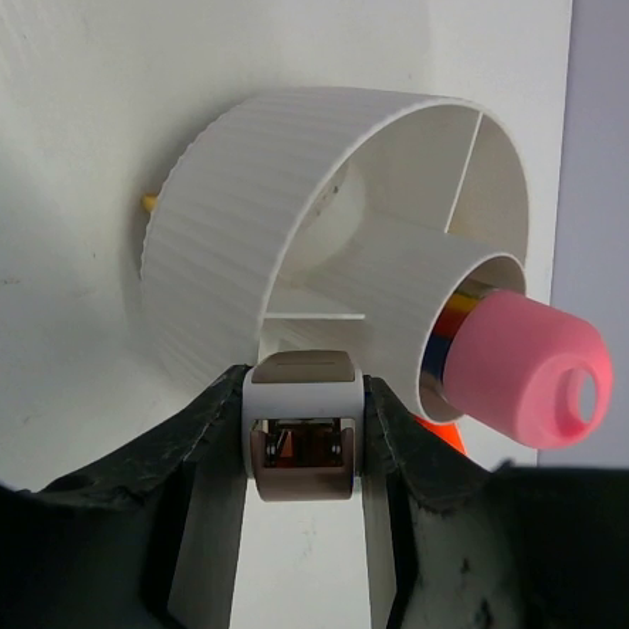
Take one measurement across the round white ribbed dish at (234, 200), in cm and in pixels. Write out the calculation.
Actual span ≈ 13.0 cm
Edges: (147, 228), (520, 267)
Apparent span = √((520 − 147)² + (267 − 228)²) = 375 px
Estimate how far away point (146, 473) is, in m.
0.080
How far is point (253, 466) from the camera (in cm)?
12.6
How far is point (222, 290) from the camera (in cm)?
16.2
